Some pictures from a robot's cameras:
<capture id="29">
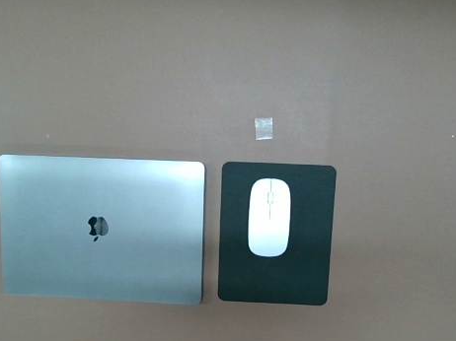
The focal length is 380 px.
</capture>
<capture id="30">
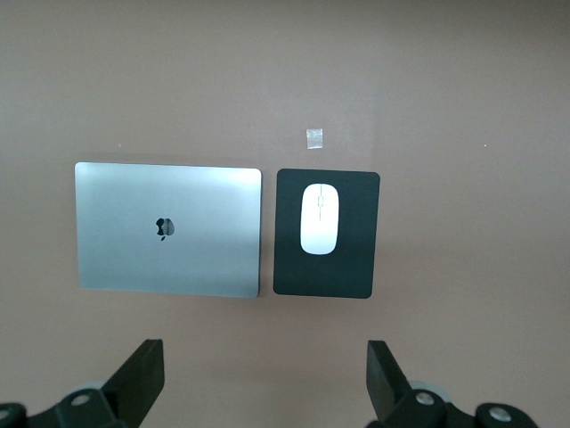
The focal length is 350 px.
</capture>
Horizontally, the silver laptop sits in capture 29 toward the left.
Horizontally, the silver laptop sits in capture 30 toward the left.
